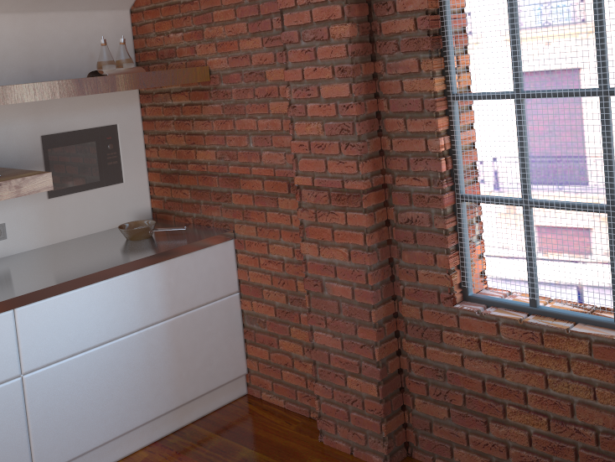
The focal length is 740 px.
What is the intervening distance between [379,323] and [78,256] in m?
1.46

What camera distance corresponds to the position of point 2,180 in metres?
2.97

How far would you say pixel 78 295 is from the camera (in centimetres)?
321

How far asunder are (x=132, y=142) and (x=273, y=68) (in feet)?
3.84

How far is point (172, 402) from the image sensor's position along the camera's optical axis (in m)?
3.64

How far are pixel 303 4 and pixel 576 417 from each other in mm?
1833

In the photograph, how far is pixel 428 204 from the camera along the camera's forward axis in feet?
9.62

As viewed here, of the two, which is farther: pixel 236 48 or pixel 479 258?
pixel 236 48

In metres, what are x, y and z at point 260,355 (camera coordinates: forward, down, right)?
(3.87, 0.61, -0.24)

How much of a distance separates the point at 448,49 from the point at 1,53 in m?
2.20

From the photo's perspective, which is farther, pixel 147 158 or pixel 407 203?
pixel 147 158

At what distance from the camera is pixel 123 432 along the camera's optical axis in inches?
136

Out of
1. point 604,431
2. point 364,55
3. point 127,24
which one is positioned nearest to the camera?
point 604,431

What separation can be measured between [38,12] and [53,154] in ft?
2.42

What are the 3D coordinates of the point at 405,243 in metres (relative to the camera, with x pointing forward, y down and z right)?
(3.07, 0.05, 0.40)

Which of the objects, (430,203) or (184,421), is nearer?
(430,203)

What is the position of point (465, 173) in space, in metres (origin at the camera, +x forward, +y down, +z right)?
(2.98, -0.23, 0.63)

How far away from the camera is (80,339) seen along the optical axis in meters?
3.24

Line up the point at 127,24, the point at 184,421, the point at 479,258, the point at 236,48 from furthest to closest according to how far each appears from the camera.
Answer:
the point at 127,24, the point at 184,421, the point at 236,48, the point at 479,258

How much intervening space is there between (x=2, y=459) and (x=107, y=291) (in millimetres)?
747

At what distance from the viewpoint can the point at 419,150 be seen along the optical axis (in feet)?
9.50

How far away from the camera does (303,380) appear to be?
12.1 feet

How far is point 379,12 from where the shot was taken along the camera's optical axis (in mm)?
2857
